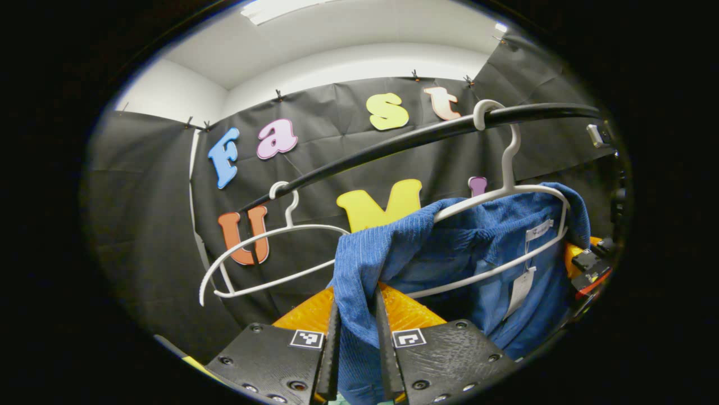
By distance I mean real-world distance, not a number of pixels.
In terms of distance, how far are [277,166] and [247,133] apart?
0.306m

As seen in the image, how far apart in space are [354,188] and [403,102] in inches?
19.36

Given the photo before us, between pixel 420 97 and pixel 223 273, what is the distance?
0.936m

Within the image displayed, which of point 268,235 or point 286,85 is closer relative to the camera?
point 268,235

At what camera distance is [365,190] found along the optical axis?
0.624 meters

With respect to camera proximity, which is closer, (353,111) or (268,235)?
(268,235)

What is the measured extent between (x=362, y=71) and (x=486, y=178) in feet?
2.855

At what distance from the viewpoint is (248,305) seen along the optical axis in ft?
2.057

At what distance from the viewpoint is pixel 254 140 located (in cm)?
68.2

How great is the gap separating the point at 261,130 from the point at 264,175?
0.268 m

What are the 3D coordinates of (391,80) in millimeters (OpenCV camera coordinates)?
(164, -699, 663)

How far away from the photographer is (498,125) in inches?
3.52

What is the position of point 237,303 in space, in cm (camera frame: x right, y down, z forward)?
(-61.2, 56.1, 62.9)

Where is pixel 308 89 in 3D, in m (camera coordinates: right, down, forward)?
(-0.245, -0.655, 0.685)

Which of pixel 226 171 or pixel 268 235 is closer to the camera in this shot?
pixel 268 235

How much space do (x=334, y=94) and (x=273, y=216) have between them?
661 millimetres

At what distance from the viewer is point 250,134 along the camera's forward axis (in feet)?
2.253

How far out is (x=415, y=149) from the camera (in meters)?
0.628

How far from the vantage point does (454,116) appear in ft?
2.032

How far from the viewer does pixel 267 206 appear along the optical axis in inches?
25.42

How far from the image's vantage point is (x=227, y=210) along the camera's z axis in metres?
0.662
